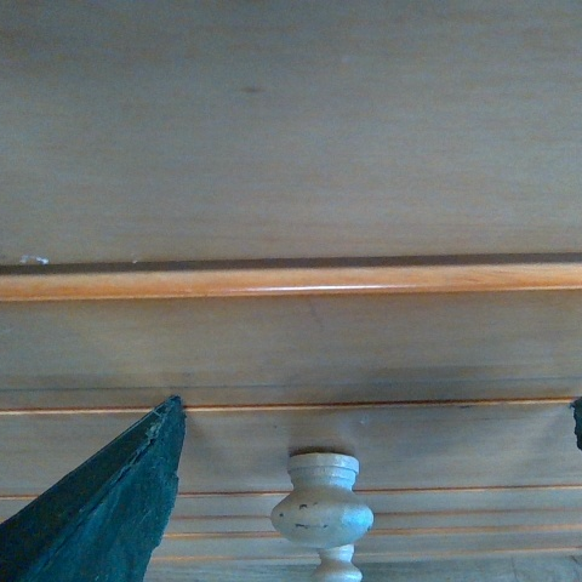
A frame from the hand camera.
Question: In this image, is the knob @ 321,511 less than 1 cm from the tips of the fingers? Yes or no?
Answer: no

